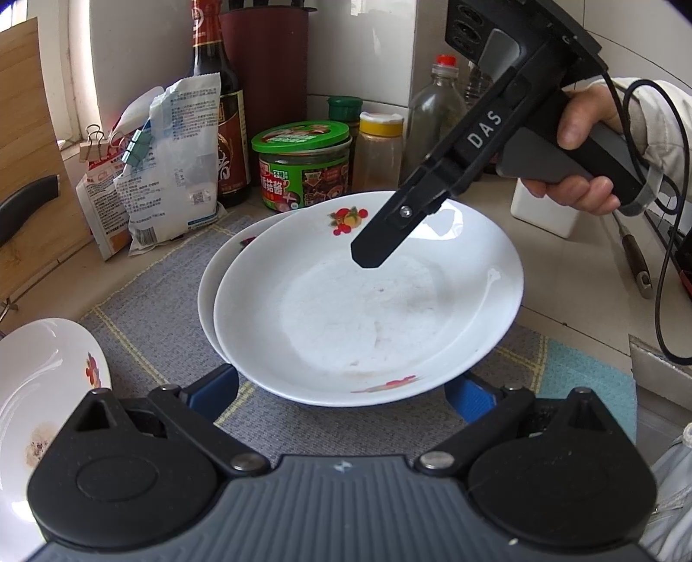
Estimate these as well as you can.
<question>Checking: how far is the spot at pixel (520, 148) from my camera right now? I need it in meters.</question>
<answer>0.151</answer>
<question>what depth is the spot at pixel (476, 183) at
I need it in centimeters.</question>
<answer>42.2</answer>
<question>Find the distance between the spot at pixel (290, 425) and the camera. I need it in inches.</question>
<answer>6.4</answer>
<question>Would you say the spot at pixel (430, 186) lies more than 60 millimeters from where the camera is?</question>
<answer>yep</answer>
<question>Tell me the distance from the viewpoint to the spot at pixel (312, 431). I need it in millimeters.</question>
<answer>160</answer>
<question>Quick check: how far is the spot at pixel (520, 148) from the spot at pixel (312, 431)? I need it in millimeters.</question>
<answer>195</answer>
